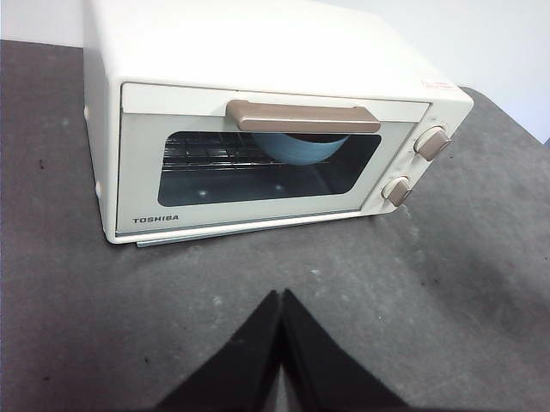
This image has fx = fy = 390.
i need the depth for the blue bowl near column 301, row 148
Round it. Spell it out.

thirty-eight centimetres

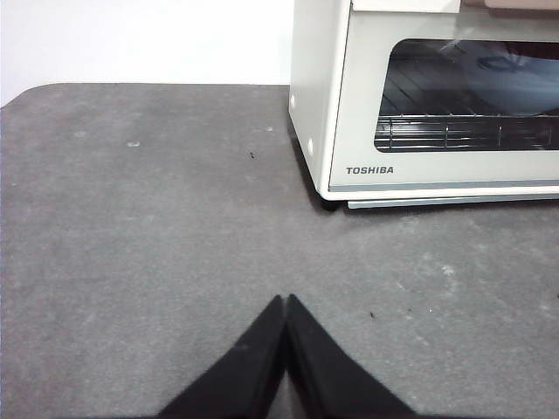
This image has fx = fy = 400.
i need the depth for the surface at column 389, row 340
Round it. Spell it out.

twenty-six centimetres

